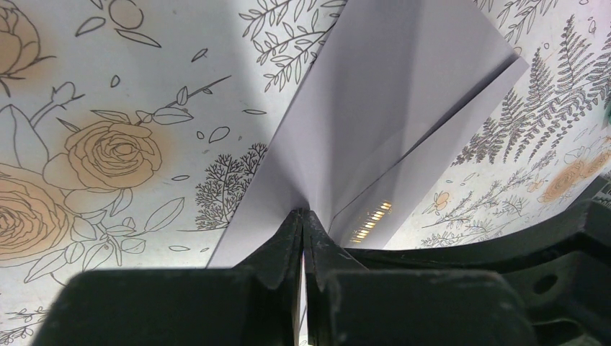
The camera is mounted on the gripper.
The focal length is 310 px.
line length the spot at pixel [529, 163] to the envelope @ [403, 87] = 6.1 in
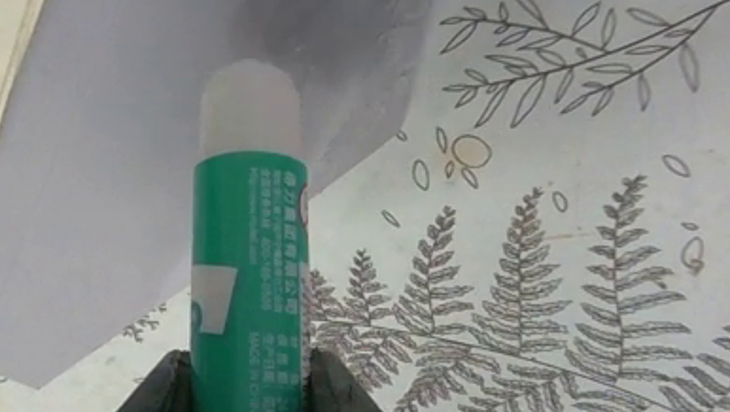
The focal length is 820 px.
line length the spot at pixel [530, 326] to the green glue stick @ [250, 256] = 3.5 in
